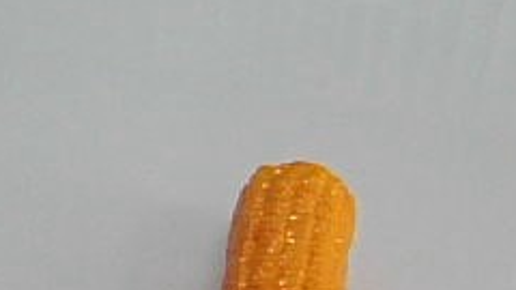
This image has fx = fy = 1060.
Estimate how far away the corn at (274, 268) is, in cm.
36.5
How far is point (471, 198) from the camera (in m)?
0.49
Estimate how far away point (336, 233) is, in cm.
38.2
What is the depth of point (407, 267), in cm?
43.2
